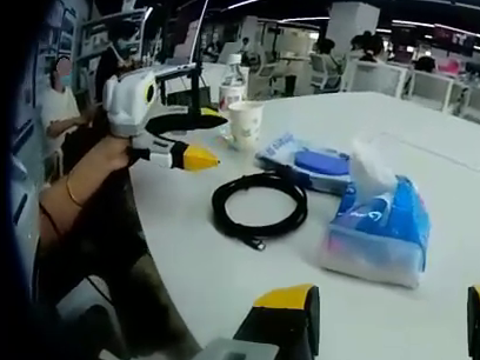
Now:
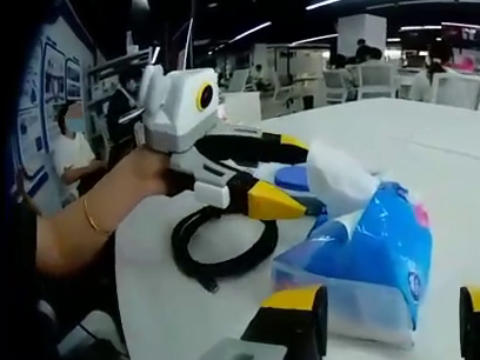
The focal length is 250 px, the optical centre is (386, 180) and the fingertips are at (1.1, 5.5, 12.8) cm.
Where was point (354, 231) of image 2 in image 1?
[391, 205]
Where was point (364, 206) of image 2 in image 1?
[391, 190]
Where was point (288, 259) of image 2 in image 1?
[340, 222]
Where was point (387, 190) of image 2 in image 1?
[406, 183]
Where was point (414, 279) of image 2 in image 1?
[424, 242]
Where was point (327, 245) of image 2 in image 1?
[372, 213]
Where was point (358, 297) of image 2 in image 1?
[390, 248]
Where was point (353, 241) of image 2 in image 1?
[391, 212]
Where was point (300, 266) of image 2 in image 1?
[351, 226]
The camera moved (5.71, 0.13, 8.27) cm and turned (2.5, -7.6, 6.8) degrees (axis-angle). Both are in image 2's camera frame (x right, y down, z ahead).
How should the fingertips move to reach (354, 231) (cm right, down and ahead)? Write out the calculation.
In image 1: (391, 205)
Lens distortion: small
With the camera's turn undone = (391, 205) rotated by (-2.5, 7.6, -6.8) degrees = (428, 214)
Disparity in x = 428 - 354 = 74 px
Pixels from centre = 428 - 386 = 42 px
Depth = (focal length * move right - pixels from centre * move ahead) / disparity = (250 * 5.71 - 42 * 8.27) / 74 = (1427.5 - 347.34) / 74 = 1080.16 / 74 = 14.6 cm
Right of the camera = (x - centre x) * depth / focal length = (354 - 386) * 14.6 / 250 = -1.9 cm
Down from the camera = (y - centre y) * depth / focal length = (231 - 180) * 14.6 / 250 = 3.0 cm
From the fingertips = (right, down, depth) - fingertips = (-1.9, 3.0, 14.6) - (1.1, 5.5, 12.8) = (-3.0, -2.5, 1.8) cm
Would the fingertips close on that exact spot? no
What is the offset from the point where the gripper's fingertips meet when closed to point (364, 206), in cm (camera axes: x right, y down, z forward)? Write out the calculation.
In image 1: (391, 190)
Lens distortion: small
With the camera's turn undone = (391, 190) rotated by (-2.5, 7.6, -6.8) degrees = (426, 198)
Disparity in x = 426 - 364 = 62 px
Pixels from centre = 426 - 386 = 40 px
Depth = (focal length * move right - pixels from centre * move ahead) / disparity = (250 * 5.71 - 40 * 8.27) / 62 = (1427.5 - 330.8) / 62 = 1096.7 / 62 = 17.7 cm
Right of the camera = (x - centre x) * depth / focal length = (364 - 386) * 17.7 / 250 = -1.6 cm
Down from the camera = (y - centre y) * depth / focal length = (206 - 180) * 17.7 / 250 = 1.8 cm
From the fingertips = (right, down, depth) - fingertips = (-1.6, 1.8, 17.7) - (1.1, 5.5, 12.8) = (-2.7, -3.7, 4.9) cm
Would the fingertips close on that exact spot? no
